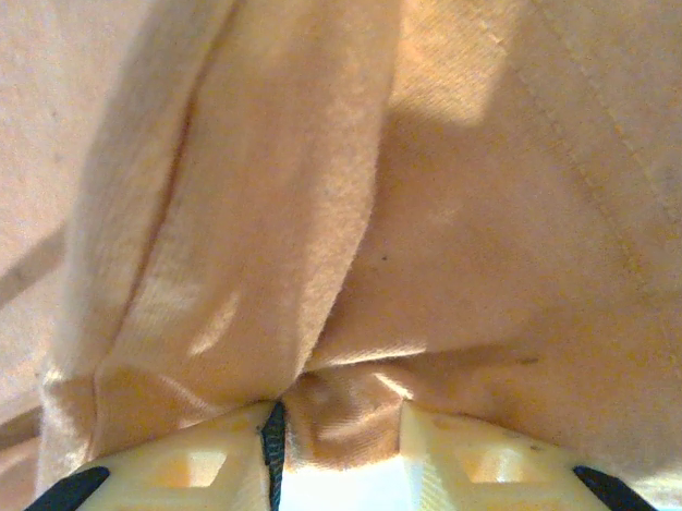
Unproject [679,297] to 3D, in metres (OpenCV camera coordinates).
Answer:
(0.065, 0.008, 0.081)

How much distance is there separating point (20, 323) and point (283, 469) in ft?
0.265

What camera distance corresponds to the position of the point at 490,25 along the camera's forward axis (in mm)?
73

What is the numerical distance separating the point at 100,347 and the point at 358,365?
6.0cm

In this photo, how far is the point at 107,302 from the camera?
9.6cm

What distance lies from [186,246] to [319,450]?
54mm

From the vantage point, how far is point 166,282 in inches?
3.58

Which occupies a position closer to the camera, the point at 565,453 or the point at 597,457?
the point at 565,453

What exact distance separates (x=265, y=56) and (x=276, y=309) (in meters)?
0.051

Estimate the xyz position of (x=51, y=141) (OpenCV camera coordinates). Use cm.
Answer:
(-6.5, -2.6, 9.5)

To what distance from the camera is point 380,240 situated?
89 mm

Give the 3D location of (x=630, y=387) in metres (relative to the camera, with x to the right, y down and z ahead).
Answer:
(0.059, 0.027, 0.087)

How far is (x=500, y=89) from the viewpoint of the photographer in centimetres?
7.9

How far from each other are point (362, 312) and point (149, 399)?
53 millimetres

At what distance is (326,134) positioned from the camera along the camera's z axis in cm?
8.1

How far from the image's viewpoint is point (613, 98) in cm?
7.3

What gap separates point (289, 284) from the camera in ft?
0.302

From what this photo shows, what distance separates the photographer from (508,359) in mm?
90

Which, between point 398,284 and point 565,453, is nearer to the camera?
point 565,453

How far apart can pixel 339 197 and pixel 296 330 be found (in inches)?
1.25

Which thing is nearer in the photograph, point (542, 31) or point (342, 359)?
point (542, 31)
